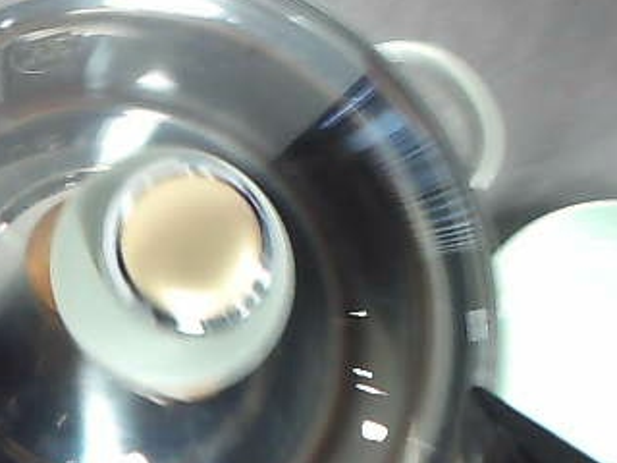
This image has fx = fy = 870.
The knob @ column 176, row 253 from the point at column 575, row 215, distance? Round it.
31 cm
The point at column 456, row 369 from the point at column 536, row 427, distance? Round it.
20 cm
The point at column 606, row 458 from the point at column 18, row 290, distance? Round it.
31 cm
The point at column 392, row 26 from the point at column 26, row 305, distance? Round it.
26 cm
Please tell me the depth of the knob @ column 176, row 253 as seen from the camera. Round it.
23 cm
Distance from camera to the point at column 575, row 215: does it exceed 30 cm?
yep
